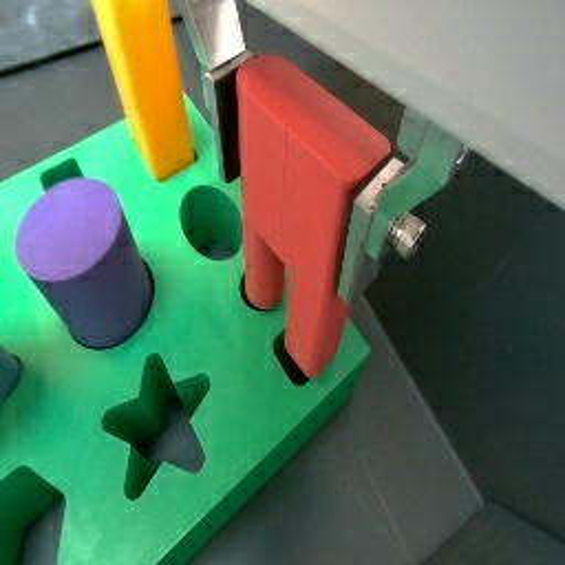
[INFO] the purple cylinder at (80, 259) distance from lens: 15.8 cm
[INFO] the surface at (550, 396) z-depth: 16.8 cm
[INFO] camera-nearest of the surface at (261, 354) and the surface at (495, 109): the surface at (495, 109)
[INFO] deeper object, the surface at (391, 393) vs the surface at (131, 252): the surface at (391, 393)
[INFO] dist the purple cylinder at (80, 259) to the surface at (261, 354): 9.7 cm
